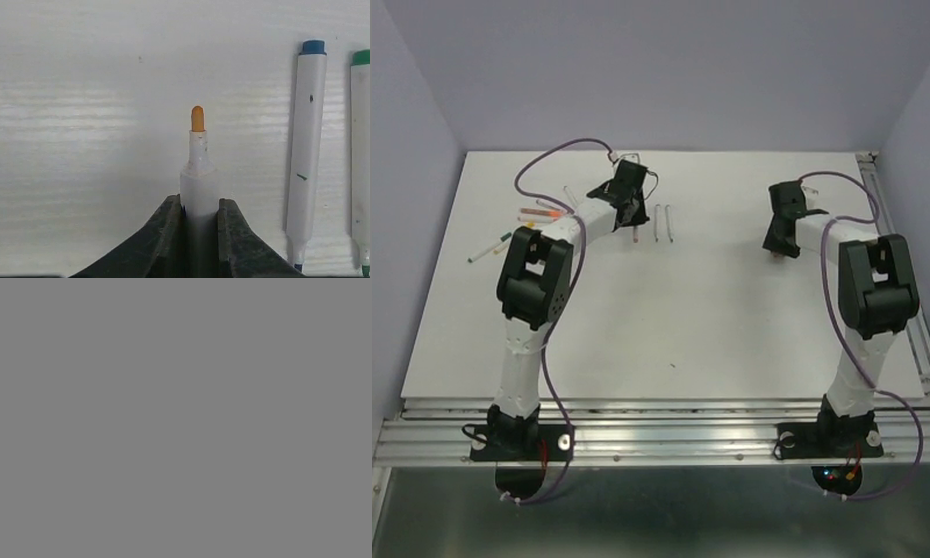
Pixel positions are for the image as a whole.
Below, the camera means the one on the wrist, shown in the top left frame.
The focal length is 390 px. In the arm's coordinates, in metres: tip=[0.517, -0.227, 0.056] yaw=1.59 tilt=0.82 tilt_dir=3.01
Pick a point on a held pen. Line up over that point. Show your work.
Held pen: pixel (200, 180)
Spot straight below the gripper: (202, 204)
Error right in the image: about -0.004 m
Error up in the image: about 0.013 m
Image right, in the arm's axes = (cos(yaw), sin(yaw)) = (cos(1.59), sin(1.59)) = (-0.019, 1.000)
Image up, in the arm's axes = (-sin(yaw), cos(yaw)) = (-1.000, -0.019)
Move = error right * image right + error up * image up = -0.004 * (-0.019, 1.000) + 0.013 * (-1.000, -0.019) = (-0.013, -0.004) m
Target = tip + move = (0.517, -0.227) + (-0.013, -0.004) = (0.504, -0.231) m
Length of the move = sqrt((-0.013)^2 + (-0.004)^2) = 0.014 m
Lined up already (within 0.02 m)? 0.014 < 0.02, so yes
